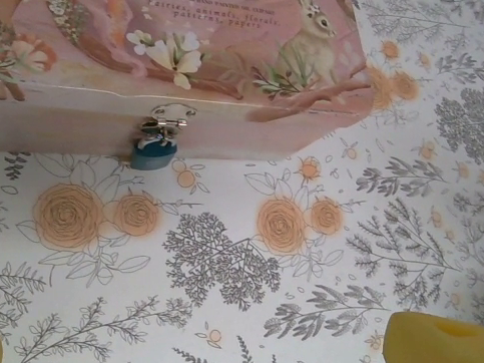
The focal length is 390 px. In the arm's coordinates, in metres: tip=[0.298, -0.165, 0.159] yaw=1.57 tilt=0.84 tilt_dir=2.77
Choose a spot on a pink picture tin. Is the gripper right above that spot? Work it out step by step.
Pink picture tin: pixel (63, 98)
Spot straight below the gripper: (98, 324)
Offset right in the picture ≈ -0.033 m
Offset up in the picture ≈ 0.093 m
Picture right, in the arm's axes = (cos(yaw), sin(yaw)) = (cos(1.57), sin(1.57)) = (0.001, 1.000)
Picture up, in the arm's axes = (-sin(yaw), cos(yaw)) = (-1.000, 0.001)
Move = offset right · picture right + offset up · picture up = -0.033 · (0.001, 1.000) + 0.093 · (-1.000, 0.001) = (-0.093, -0.033) m
New position = tip + move = (0.298, -0.165) + (-0.093, -0.033) = (0.205, -0.198) m
Distance to move = √((-0.093)² + (-0.033)²) = 0.099 m
Lined up (within 0.02 m)? 0.099 ≥ 0.02, so no
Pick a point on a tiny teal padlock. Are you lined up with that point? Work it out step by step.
Tiny teal padlock: pixel (154, 153)
Spot straight below the gripper: (98, 324)
Offset right in the picture ≈ 0.019 m
Offset up in the picture ≈ 0.090 m
Picture right, in the arm's axes = (cos(yaw), sin(yaw)) = (cos(1.57), sin(1.57)) = (0.001, 1.000)
Picture up, in the arm's axes = (-sin(yaw), cos(yaw)) = (-1.000, 0.001)
Move = offset right · picture right + offset up · picture up = 0.019 · (0.001, 1.000) + 0.090 · (-1.000, 0.001) = (-0.090, 0.019) m
New position = tip + move = (0.298, -0.165) + (-0.090, 0.019) = (0.208, -0.146) m
Distance to move = √((-0.090)² + 0.019²) = 0.092 m
Lined up (within 0.02 m)? 0.092 ≥ 0.02, so no
